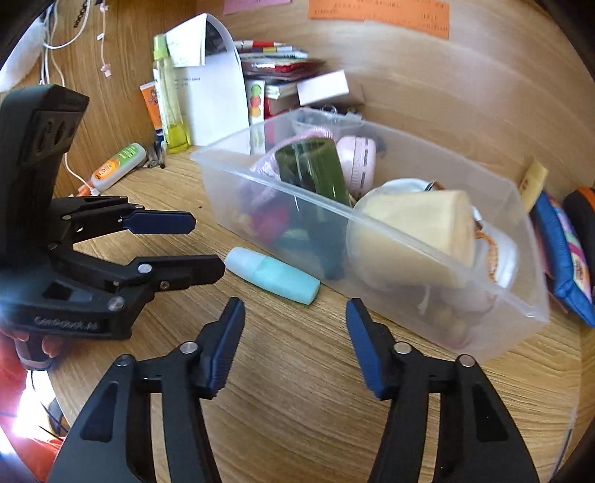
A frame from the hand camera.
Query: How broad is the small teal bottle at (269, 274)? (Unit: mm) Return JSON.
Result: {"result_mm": 23}
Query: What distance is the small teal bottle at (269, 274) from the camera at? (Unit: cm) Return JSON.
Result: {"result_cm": 16}
